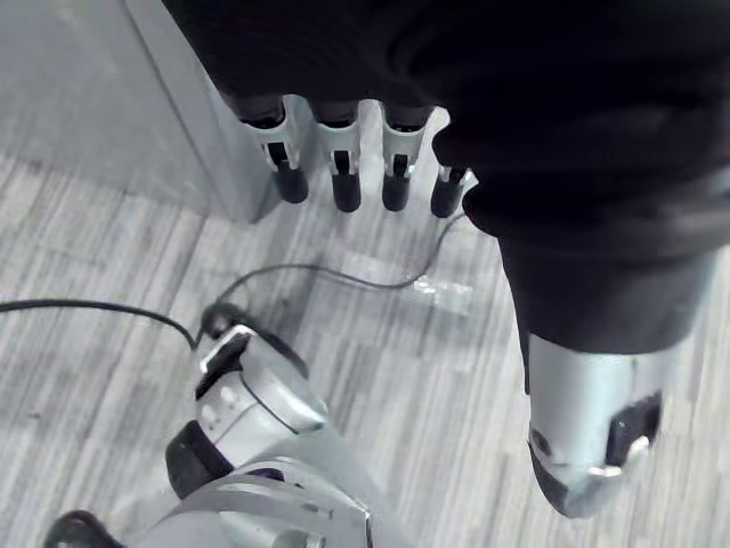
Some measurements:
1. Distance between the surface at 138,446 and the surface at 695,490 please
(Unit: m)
About 1.264 metres.
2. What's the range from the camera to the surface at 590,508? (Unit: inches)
About 4.2 inches.
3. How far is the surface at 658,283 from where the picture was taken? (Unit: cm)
About 5.3 centimetres.
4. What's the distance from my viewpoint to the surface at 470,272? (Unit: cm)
About 71.8 centimetres.
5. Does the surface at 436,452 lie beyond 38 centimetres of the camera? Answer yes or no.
Yes.
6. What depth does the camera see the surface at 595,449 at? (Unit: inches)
About 3.5 inches.
